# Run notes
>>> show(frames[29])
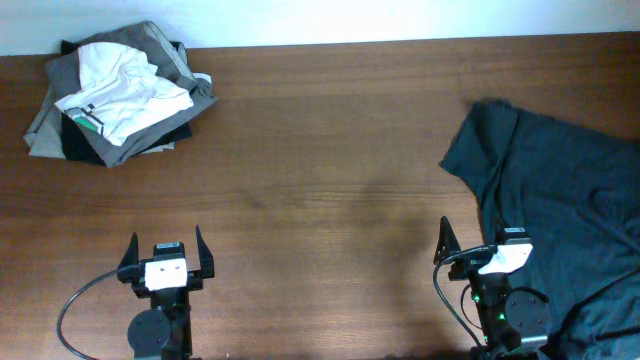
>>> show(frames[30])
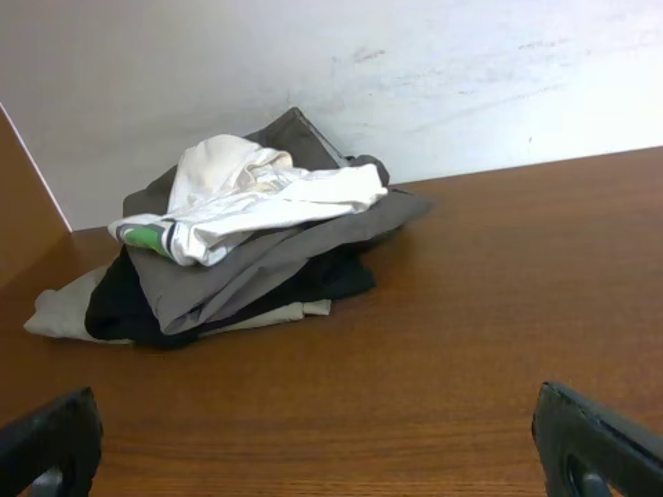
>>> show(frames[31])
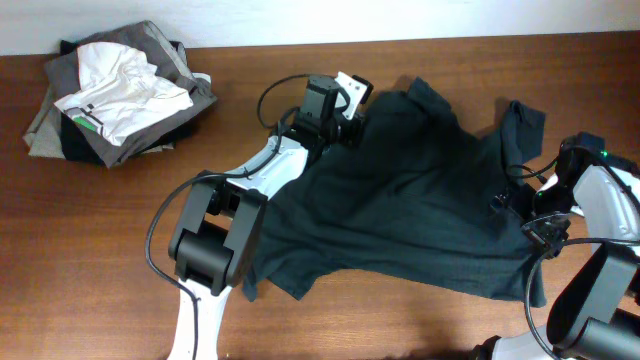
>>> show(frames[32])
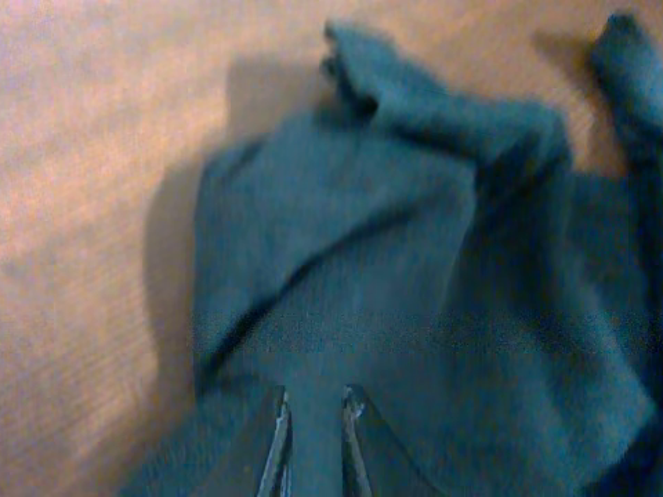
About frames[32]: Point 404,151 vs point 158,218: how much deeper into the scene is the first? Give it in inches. 2.0
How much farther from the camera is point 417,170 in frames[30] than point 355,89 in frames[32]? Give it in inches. 14.5
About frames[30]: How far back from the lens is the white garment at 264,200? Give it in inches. 14.4
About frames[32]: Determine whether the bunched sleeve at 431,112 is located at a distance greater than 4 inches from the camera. yes
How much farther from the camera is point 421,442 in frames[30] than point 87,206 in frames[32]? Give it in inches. 3.6
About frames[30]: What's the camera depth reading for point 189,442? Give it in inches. 12.1
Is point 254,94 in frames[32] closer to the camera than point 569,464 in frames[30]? no
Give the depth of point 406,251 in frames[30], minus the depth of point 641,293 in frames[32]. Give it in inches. 8.6
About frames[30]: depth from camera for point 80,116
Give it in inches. 24.4
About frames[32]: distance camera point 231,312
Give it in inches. 6.9
